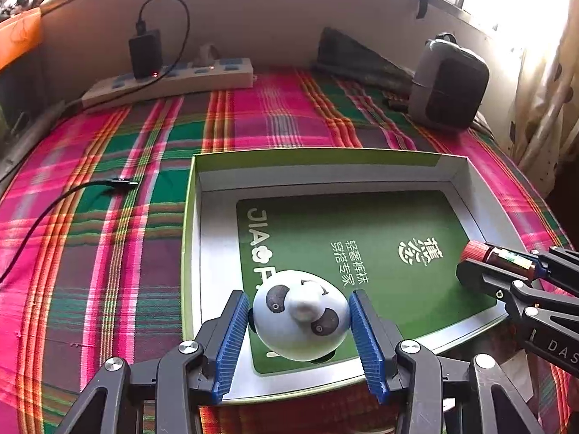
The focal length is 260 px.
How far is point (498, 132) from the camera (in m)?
0.45
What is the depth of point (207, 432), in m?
0.09
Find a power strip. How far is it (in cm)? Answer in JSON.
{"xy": [170, 81], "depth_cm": 27.5}
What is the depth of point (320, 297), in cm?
10.5
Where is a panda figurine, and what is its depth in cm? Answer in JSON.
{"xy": [300, 319], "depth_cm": 10.0}
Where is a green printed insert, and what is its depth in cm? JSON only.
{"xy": [382, 212], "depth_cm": 19.5}
